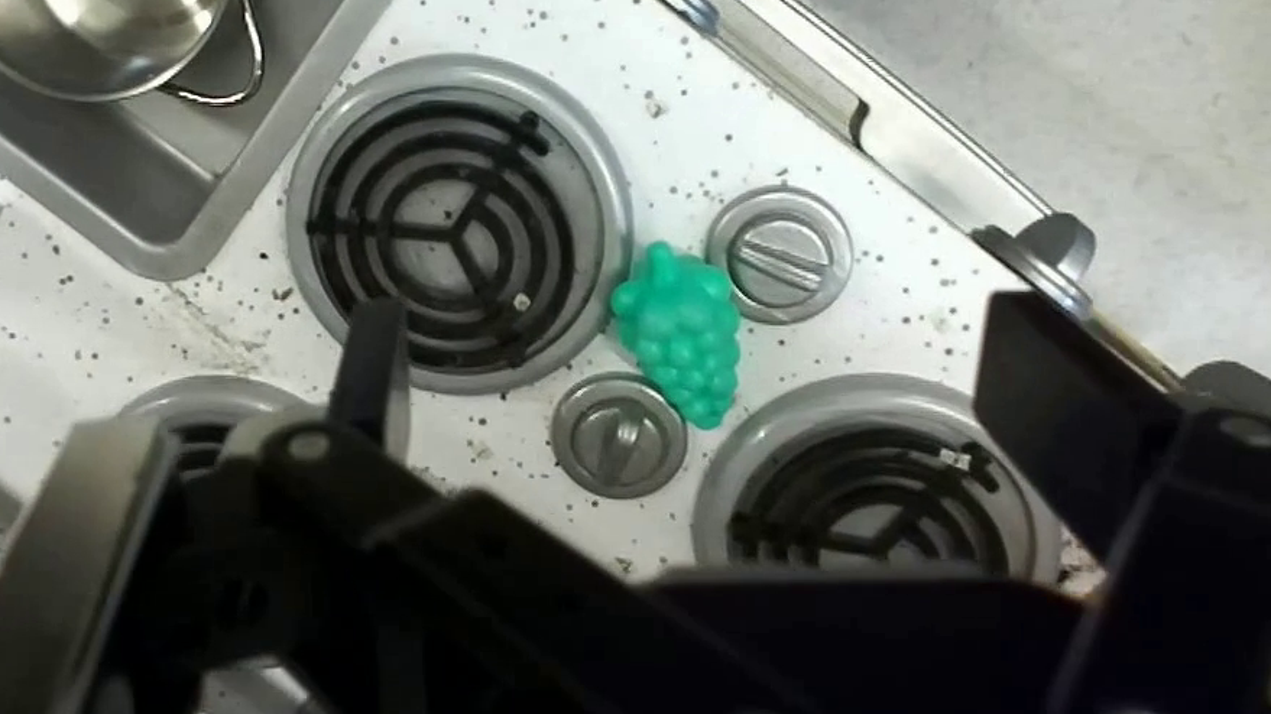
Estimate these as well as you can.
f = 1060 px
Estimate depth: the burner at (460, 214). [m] 0.403 metres
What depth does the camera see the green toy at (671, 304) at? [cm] 37.1 centimetres
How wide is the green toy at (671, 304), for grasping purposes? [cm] 5.6 centimetres
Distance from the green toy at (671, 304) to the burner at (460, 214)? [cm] 8.8 centimetres
